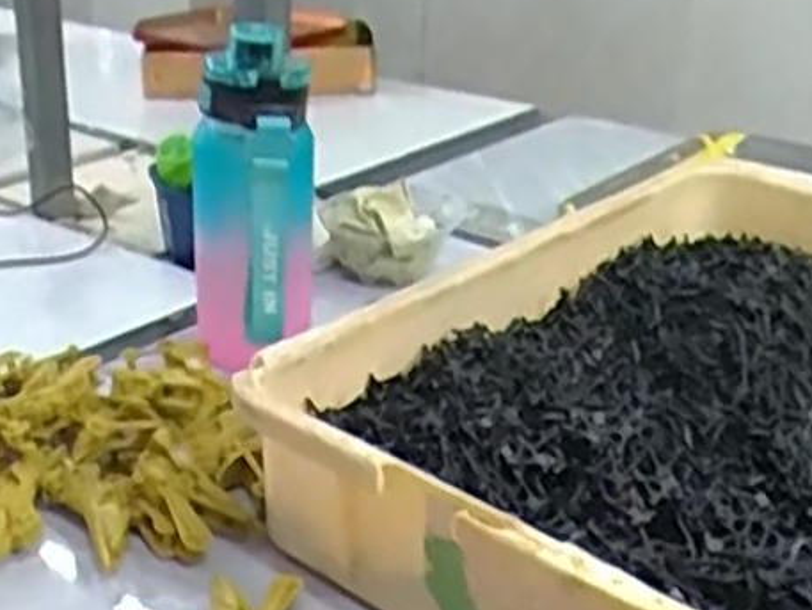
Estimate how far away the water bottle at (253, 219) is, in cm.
76.0
